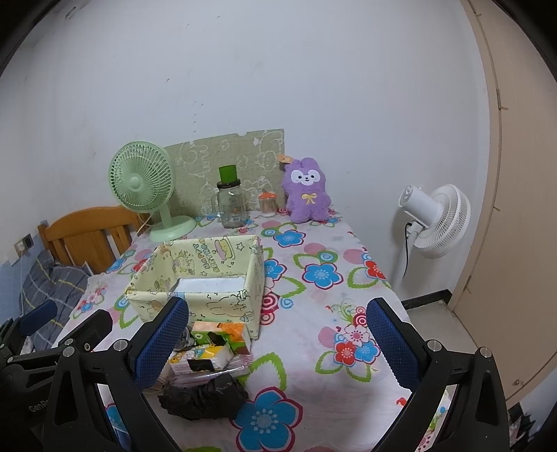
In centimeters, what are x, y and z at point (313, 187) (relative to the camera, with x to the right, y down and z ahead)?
(11.0, -15.2, 62.8)

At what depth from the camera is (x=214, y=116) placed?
618 millimetres

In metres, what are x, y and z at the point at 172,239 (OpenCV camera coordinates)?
(-0.330, 0.005, 0.624)

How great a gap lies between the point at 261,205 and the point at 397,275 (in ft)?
2.517

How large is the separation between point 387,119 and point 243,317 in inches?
31.43

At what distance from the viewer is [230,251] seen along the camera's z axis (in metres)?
0.386

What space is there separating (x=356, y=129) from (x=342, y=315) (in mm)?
634

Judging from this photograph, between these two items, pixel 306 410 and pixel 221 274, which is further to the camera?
pixel 221 274

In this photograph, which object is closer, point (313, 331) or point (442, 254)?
point (313, 331)

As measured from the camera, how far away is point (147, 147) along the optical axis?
0.457m

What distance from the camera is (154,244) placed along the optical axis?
606 millimetres

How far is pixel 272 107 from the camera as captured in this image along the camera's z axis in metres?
0.615

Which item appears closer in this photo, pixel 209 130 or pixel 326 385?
pixel 326 385

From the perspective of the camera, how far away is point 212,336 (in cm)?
25.0

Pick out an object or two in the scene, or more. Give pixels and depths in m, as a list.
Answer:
- flowered worktop [324, 278]: 0.406 m
- white floor fan [435, 219]: 0.594 m

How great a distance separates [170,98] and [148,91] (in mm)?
106

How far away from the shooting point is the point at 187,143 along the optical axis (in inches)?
25.77

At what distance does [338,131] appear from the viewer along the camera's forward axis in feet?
2.155
